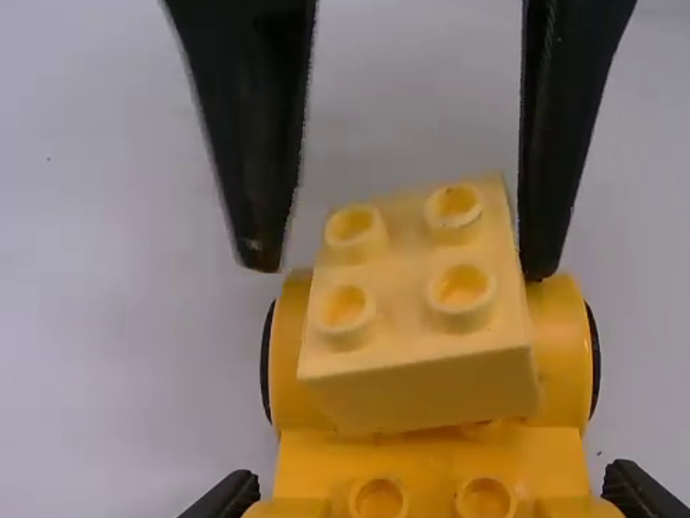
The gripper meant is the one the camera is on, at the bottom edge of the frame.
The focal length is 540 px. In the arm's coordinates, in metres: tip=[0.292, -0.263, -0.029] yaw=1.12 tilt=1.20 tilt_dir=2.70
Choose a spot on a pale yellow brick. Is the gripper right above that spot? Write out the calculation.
Pale yellow brick: at (436, 383)
Going straight down, the gripper lands at: (429, 497)
Gap right in the image ≈ 0.002 m
Gap up in the image ≈ 0.005 m
Image right, in the arm's axes = (cos(yaw), sin(yaw)) = (cos(1.12), sin(1.12)) = (0.436, 0.900)
Image up, in the arm's axes = (-sin(yaw), cos(yaw)) = (-0.900, 0.436)
Move = gap right * image right + gap up * image up = 0.002 * (0.436, 0.900) + 0.005 * (-0.900, 0.436) = (-0.004, 0.004) m
New position = tip + move = (0.292, -0.263) + (-0.004, 0.004) = (0.288, -0.259) m
Length of the move = sqrt((-0.004)^2 + 0.004^2) = 0.006 m
Lined up (within 0.02 m)? 0.006 < 0.02, so yes
